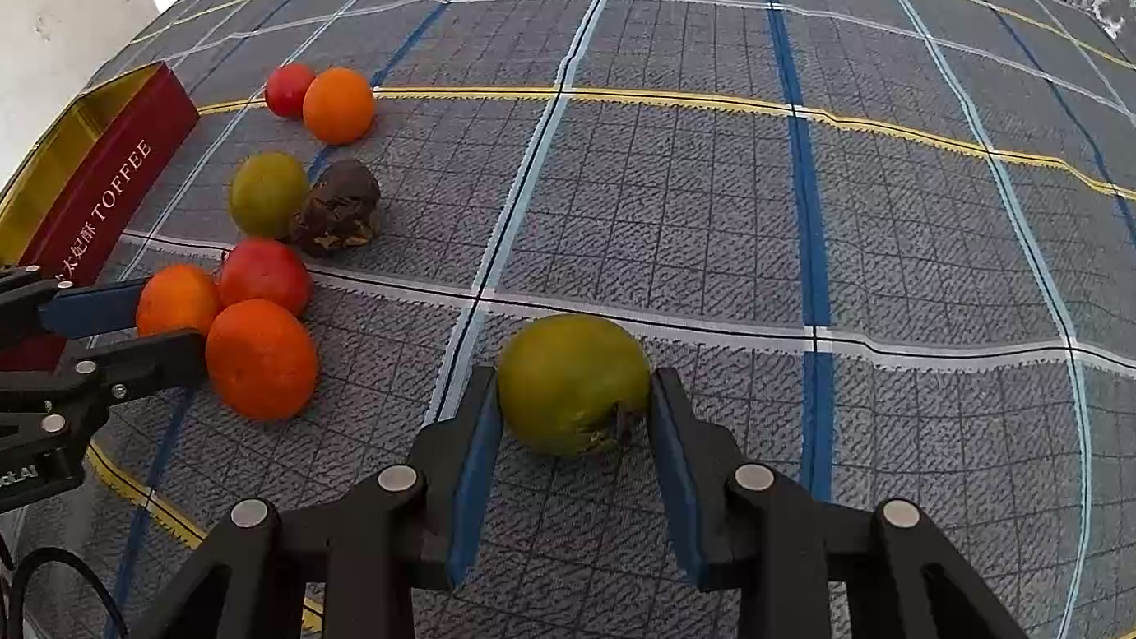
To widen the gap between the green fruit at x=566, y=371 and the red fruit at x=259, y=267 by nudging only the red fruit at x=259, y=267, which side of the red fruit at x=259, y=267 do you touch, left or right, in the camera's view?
right
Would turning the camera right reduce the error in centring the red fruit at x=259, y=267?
no
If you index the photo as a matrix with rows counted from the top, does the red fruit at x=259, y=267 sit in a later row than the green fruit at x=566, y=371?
no
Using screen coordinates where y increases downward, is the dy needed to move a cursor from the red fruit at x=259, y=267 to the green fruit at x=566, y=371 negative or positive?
positive
